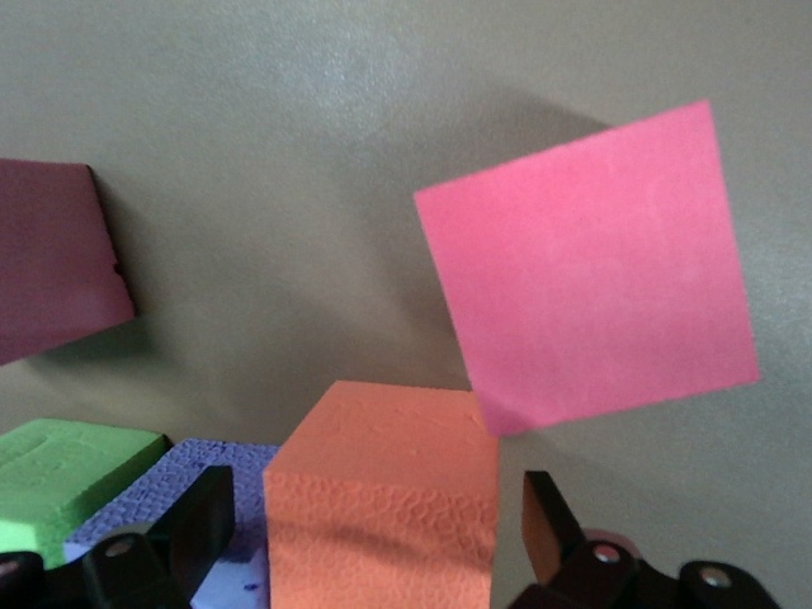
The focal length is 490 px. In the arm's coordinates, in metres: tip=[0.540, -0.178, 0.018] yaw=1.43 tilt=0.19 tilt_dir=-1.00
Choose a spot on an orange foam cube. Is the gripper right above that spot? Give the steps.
Orange foam cube: at (379, 508)
Where the gripper would land: (379, 495)
Error right in the picture: about 0.009 m
Error up in the picture: about 0.021 m, after correcting for the viewing angle (in raw pixels, the point is below the landing spot)
Picture right, in the arm's axes = (cos(yaw), sin(yaw)) = (cos(1.43), sin(1.43)) = (0.140, 0.990)
Picture up, in the arm's axes = (-sin(yaw), cos(yaw)) = (-0.990, 0.140)
Move = error right * picture right + error up * picture up = 0.009 * (0.140, 0.990) + 0.021 * (-0.990, 0.140) = (-0.020, 0.012) m
New position = tip + move = (0.540, -0.178) + (-0.020, 0.012) = (0.520, -0.166) m
Length of the move = sqrt((-0.020)^2 + 0.012^2) = 0.023 m
Lined up (within 0.02 m)? 0.023 >= 0.02, so no
